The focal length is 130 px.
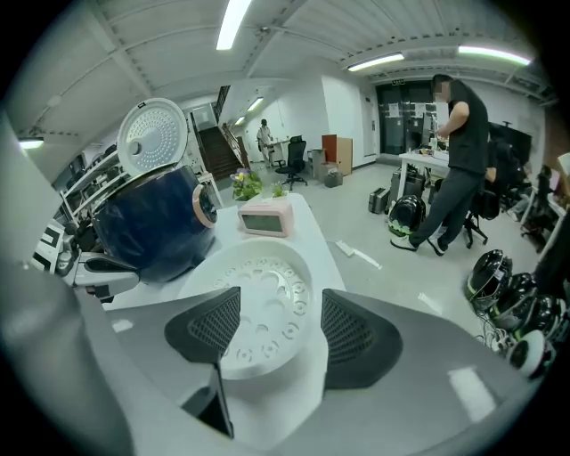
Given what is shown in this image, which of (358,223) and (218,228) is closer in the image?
(218,228)

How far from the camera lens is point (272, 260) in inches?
9.94

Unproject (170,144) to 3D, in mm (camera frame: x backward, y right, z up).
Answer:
(-314, -351, 249)

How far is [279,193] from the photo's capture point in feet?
1.399

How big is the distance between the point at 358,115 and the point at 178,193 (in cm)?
440.8

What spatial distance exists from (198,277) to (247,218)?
17.6cm

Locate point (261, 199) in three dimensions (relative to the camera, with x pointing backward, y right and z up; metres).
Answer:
(-0.417, -0.066, 0.076)

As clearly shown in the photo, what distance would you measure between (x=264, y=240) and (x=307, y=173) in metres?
3.453

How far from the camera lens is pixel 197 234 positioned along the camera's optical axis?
255 mm

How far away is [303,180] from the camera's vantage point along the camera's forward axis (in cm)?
301.4

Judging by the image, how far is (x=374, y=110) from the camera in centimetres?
297.9

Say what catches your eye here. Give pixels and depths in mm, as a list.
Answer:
- tray [261, 289]: 208 mm

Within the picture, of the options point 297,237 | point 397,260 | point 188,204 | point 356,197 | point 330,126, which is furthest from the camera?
point 330,126

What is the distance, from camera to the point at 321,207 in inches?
77.91

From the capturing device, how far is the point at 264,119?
3.937 metres

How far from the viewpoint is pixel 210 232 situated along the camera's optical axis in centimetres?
30.1

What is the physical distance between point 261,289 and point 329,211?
178.1 cm

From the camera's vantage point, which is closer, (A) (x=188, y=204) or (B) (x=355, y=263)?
(A) (x=188, y=204)
